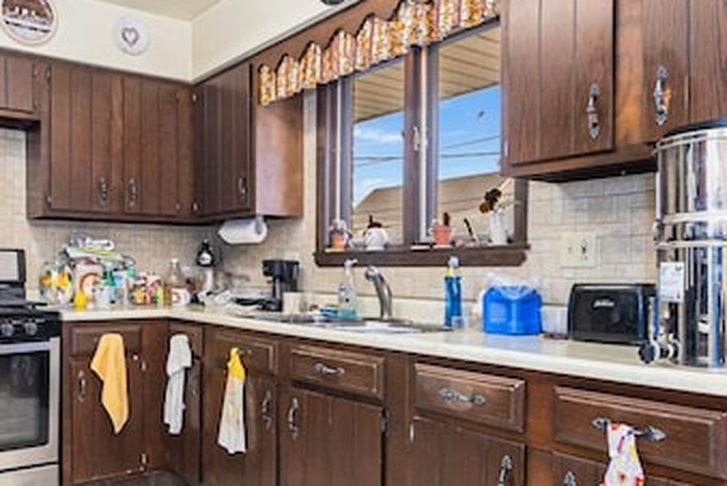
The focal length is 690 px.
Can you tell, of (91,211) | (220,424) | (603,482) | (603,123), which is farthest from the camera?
(91,211)

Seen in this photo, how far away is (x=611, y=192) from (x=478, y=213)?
2.05ft

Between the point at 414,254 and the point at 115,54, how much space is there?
6.72 ft

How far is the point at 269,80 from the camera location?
11.4 feet

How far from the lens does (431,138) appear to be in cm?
307

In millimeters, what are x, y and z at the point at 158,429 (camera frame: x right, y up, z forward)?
(-1054, -953, 3370)

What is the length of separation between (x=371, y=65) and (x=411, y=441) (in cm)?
165

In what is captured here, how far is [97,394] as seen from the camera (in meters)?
3.17

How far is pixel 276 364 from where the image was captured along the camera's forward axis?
8.88 ft

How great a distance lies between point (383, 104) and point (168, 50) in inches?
57.2

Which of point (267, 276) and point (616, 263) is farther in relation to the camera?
point (267, 276)

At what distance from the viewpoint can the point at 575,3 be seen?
7.15 feet

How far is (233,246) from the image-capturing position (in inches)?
162

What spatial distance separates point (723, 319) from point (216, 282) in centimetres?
303

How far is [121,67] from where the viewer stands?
12.3 feet

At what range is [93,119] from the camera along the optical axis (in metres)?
3.60

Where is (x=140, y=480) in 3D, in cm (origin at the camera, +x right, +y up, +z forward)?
(-114, -121, 333)

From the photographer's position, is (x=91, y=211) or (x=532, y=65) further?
(x=91, y=211)

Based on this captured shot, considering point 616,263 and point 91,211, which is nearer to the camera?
point 616,263

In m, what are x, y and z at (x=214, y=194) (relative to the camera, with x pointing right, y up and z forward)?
(-0.84, 0.27, 3.78)

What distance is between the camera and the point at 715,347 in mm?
1631

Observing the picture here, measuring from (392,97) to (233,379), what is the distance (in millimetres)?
1486

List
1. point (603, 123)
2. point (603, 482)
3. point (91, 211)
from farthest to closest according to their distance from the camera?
point (91, 211) > point (603, 123) > point (603, 482)
